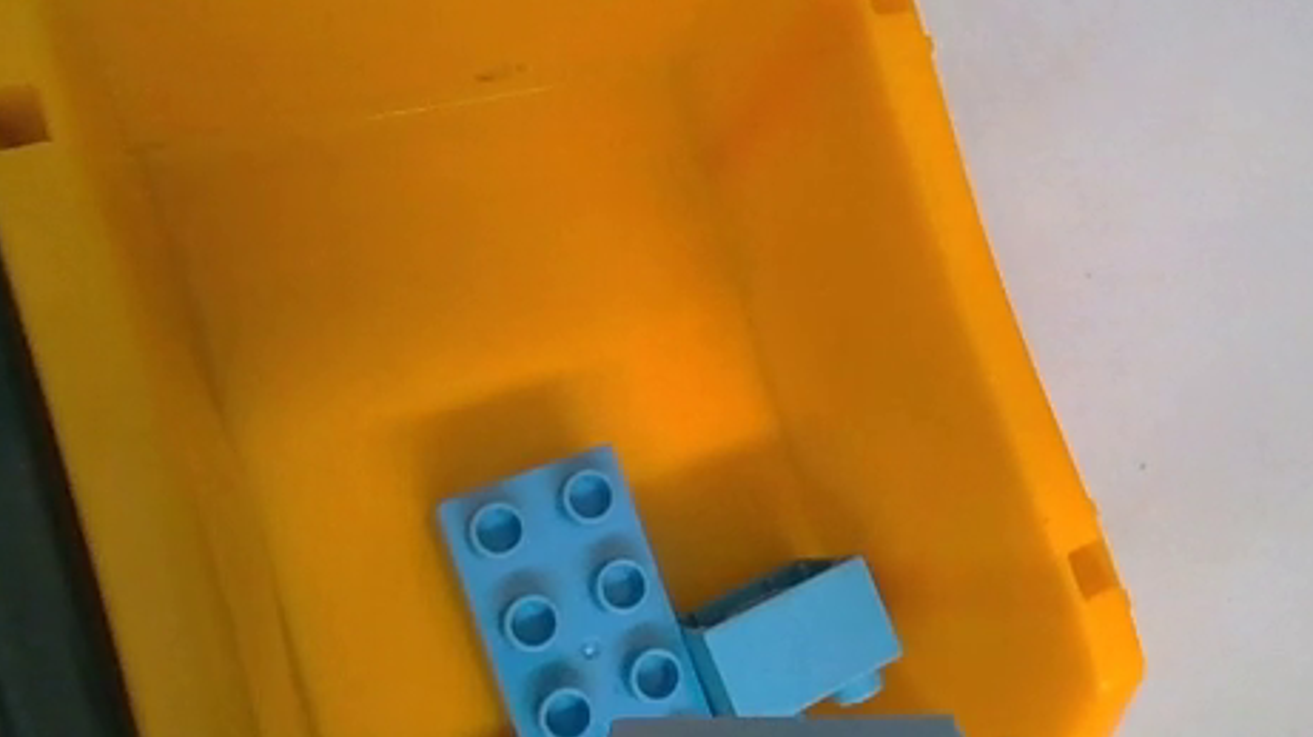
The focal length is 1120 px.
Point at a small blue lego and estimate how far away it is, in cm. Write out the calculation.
Position in the image: (548, 547)
Edge pixels: (485, 642), (658, 577)
Apparent size = √((658 − 485)² + (642 − 577)²) = 185 px
Physical size ≈ 3.0 cm
Depth = focal length × physical size ÷ apparent size = 1120 × 3.0 ÷ 185 = 18.2 cm
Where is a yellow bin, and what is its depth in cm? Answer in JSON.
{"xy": [434, 152], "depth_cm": 21.1}
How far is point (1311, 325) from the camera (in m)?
0.282
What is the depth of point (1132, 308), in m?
0.265
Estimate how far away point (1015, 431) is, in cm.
16.0
